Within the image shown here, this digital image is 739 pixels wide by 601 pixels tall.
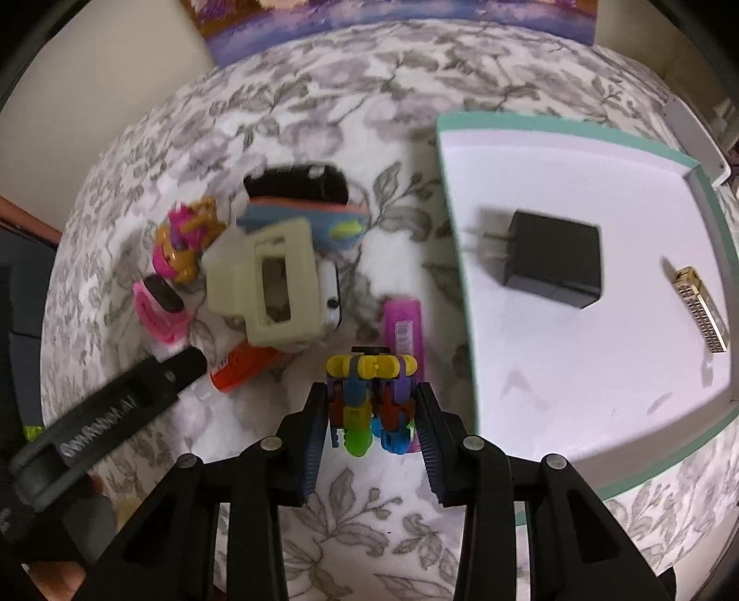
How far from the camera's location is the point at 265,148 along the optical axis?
0.20 metres

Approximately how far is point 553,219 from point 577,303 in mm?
46

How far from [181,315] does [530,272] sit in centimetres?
21.2

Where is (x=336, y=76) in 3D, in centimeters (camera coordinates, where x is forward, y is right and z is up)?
(20.3, -3.1, 23.7)

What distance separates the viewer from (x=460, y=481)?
6.5cm

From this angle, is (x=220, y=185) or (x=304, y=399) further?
(x=220, y=185)

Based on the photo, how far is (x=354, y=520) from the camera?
0.459ft

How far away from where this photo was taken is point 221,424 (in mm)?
169

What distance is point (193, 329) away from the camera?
0.19m

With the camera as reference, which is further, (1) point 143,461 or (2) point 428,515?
(1) point 143,461

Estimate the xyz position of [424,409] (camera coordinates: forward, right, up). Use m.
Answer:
(0.097, 0.020, -0.033)

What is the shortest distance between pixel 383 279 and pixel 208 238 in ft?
0.40

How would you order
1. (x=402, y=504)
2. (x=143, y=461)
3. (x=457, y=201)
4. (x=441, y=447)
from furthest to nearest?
(x=143, y=461) > (x=457, y=201) > (x=402, y=504) > (x=441, y=447)

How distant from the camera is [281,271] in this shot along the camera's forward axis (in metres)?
0.12

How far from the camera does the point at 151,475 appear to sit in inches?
6.96

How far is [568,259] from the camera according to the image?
0.11 m

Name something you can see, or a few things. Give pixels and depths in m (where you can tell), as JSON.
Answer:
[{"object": "gold-edged comb-like bar", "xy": [699, 309]}, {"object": "black plug adapter", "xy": [554, 263], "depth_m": 0.113}, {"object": "grey floral blanket", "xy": [323, 522], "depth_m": 0.143}, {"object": "multicoloured linked-block toy", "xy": [369, 397], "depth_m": 0.106}, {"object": "teal-rimmed white tray", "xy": [455, 222], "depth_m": 0.128}, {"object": "orange-and-white glue tube", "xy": [235, 374], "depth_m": 0.151}]

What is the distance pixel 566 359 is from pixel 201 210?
0.795ft
